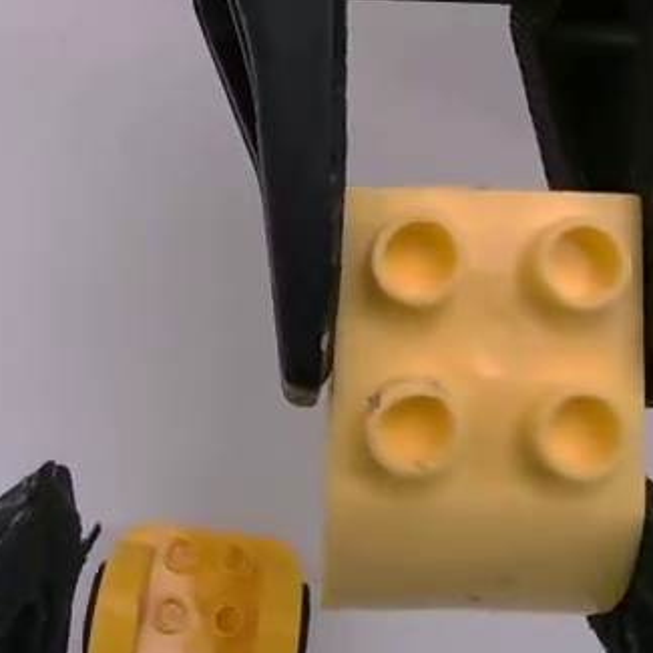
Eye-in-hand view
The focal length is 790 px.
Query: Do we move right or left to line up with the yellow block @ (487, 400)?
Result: right
